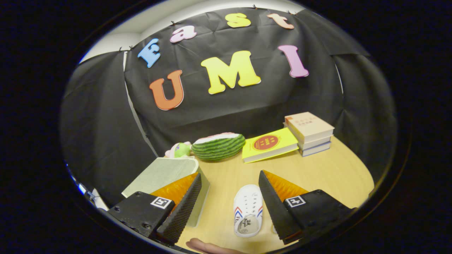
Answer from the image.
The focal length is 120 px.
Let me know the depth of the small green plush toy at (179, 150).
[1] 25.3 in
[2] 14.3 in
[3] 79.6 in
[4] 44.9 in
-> [1] 25.3 in
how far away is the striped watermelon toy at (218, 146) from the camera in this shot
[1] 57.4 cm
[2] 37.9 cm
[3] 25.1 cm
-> [1] 57.4 cm
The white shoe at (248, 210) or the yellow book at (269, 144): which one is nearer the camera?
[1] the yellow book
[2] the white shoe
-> [2] the white shoe
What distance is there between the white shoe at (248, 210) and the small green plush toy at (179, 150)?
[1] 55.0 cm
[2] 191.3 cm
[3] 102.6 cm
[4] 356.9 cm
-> [1] 55.0 cm
